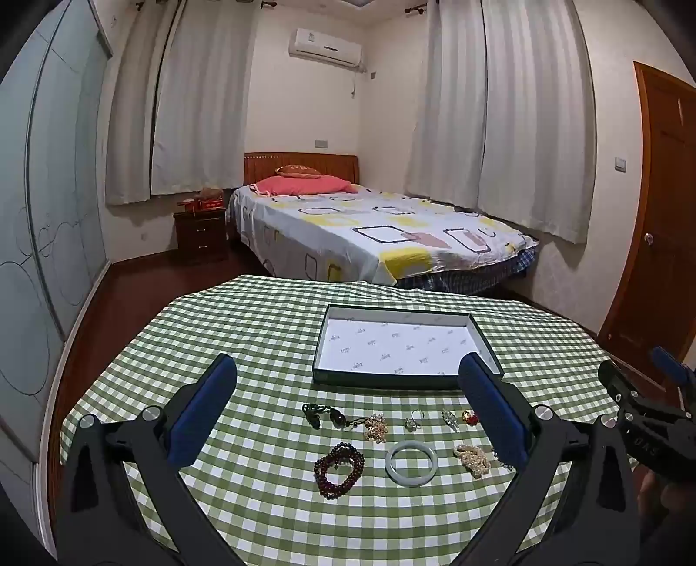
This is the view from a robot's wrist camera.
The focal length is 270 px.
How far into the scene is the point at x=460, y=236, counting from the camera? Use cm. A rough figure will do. The point at x=460, y=236 sits about 122 centimetres away.
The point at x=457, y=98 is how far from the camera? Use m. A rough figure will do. 1.68 metres.
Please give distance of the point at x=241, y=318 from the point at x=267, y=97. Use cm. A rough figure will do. Just about 255 centimetres.
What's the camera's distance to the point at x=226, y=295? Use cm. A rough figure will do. It's roughly 65 centimetres from the lens.
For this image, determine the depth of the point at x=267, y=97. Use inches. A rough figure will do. That's 85 inches.
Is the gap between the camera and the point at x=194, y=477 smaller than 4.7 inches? no
